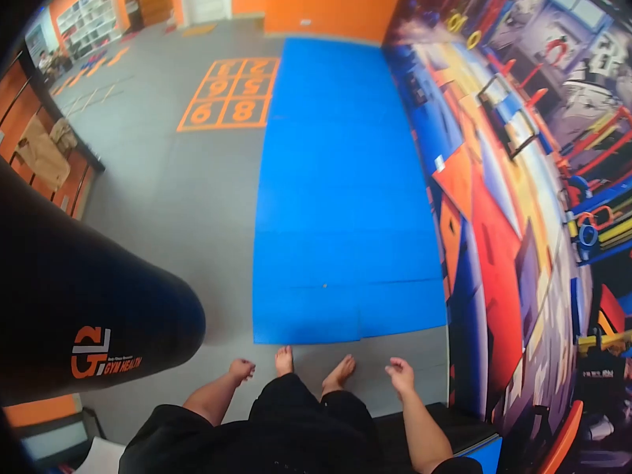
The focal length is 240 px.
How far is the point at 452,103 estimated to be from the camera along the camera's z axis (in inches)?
49.81

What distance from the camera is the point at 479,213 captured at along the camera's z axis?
1157 mm

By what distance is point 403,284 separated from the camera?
1.433 m

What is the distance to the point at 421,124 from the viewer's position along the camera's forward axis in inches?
68.05

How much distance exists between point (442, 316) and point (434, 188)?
2.987ft

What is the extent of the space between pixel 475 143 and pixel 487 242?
590 mm

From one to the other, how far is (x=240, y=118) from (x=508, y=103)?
1.877 metres

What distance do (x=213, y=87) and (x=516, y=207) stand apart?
102.28 inches

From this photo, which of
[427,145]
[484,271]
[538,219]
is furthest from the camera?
[427,145]

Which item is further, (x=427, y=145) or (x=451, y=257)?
(x=427, y=145)

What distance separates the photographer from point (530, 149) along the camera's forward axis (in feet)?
2.371

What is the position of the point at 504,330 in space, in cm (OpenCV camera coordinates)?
(92.3, 46.8, 86.6)

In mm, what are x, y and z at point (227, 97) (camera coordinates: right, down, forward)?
(-823, -1260, 1847)

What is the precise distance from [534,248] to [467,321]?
650 millimetres

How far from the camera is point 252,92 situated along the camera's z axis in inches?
75.90

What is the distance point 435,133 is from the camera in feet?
5.046

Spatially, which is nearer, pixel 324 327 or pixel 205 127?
pixel 324 327

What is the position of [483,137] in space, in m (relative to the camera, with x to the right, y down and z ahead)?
(0.927, -0.567, 1.035)

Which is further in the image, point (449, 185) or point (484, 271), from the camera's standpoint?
point (449, 185)

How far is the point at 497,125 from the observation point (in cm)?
88.5

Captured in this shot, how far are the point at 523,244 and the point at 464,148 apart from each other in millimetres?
737

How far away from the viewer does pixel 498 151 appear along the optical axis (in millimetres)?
930

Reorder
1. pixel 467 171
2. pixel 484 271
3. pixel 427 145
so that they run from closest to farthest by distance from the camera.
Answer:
1. pixel 484 271
2. pixel 467 171
3. pixel 427 145
